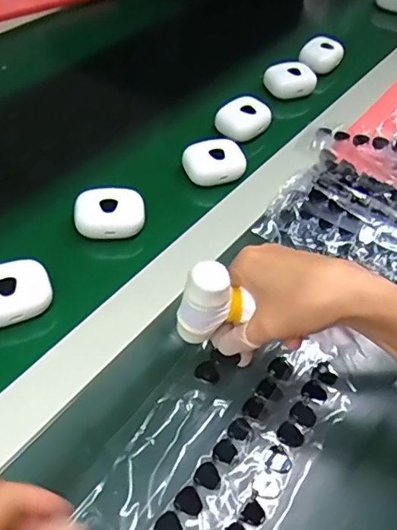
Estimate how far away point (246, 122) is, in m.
0.534
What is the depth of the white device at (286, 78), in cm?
60.5
